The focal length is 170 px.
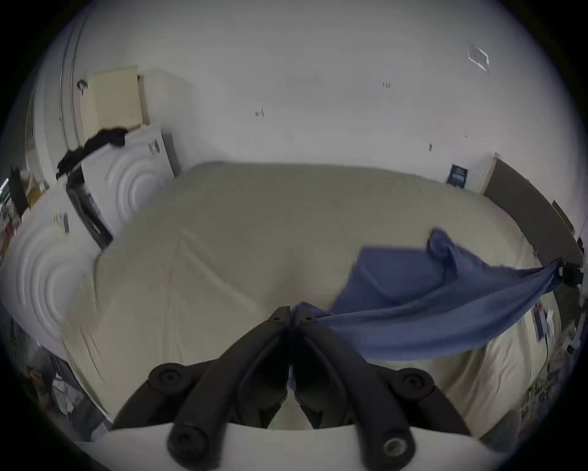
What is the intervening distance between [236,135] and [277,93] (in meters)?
0.321

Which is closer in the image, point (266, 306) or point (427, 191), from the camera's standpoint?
point (266, 306)

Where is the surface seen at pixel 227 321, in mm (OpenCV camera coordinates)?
(-113, 144, 257)

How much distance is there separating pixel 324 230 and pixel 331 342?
0.368 metres

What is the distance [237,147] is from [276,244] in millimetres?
768

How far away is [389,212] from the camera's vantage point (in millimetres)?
491

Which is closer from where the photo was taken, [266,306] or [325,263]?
[266,306]

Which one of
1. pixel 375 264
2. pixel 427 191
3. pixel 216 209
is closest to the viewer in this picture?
pixel 375 264

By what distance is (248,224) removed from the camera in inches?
17.49

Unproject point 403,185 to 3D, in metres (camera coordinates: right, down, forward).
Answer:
(0.486, -0.227, 0.655)

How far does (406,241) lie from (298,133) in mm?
733

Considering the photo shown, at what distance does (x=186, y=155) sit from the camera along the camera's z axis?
0.921 m

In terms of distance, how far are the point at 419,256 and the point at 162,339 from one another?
57.2 cm

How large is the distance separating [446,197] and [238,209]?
2.911ft

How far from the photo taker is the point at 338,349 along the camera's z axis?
0.208 feet

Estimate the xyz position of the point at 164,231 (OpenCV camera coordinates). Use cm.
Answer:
(-39.5, -1.5, 43.4)

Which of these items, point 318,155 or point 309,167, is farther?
point 318,155

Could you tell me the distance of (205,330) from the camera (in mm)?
242

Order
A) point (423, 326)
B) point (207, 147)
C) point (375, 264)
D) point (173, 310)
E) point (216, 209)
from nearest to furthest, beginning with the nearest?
point (423, 326), point (173, 310), point (375, 264), point (216, 209), point (207, 147)

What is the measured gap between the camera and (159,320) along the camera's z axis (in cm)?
24.5

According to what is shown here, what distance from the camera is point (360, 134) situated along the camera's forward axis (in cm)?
75.7

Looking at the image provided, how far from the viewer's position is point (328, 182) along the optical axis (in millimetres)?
636

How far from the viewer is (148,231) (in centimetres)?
43.7
